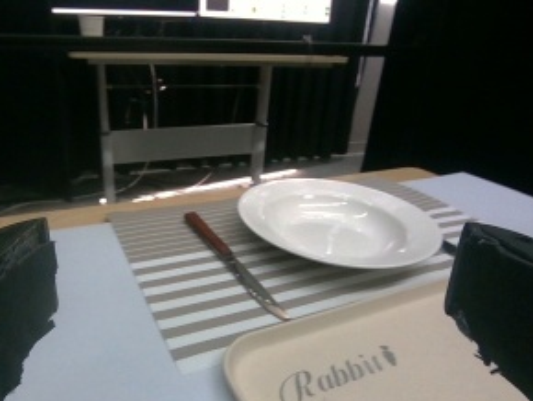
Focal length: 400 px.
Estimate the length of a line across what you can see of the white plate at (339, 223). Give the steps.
Physical span ≈ 20.4 cm
Edge pixels: (240, 211), (440, 236)
Span in the image = √((440 − 240)² + (236 − 211)²) = 202 px
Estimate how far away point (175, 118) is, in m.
2.070
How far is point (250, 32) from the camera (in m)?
2.100
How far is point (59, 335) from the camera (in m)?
0.301
